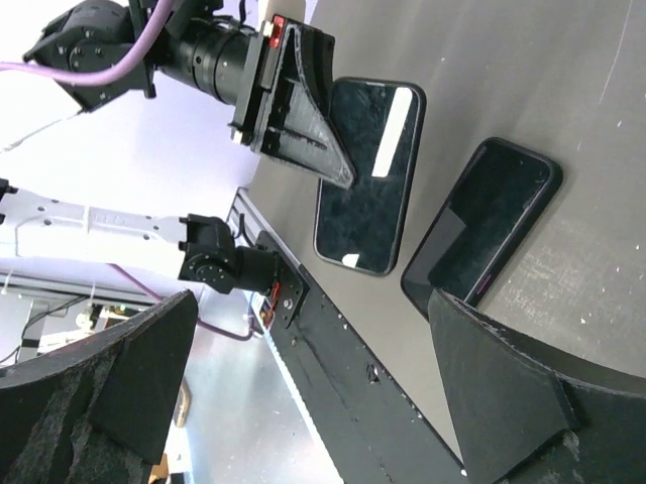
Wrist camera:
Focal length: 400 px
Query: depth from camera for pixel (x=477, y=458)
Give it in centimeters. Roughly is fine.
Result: approximately 10 centimeters
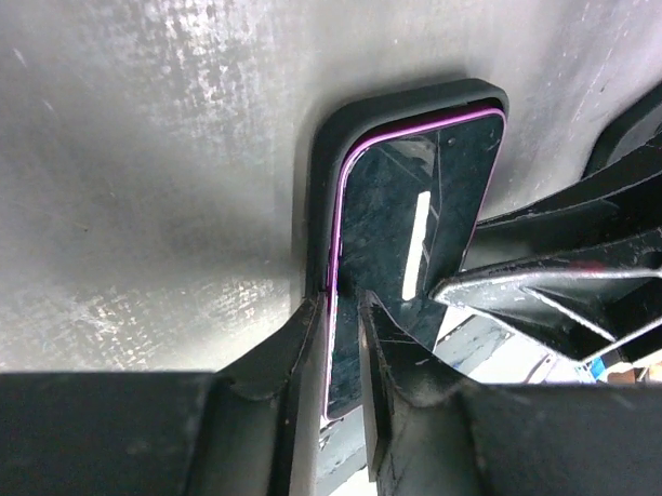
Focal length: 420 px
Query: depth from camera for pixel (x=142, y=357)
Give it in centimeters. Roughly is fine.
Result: approximately 13 centimeters
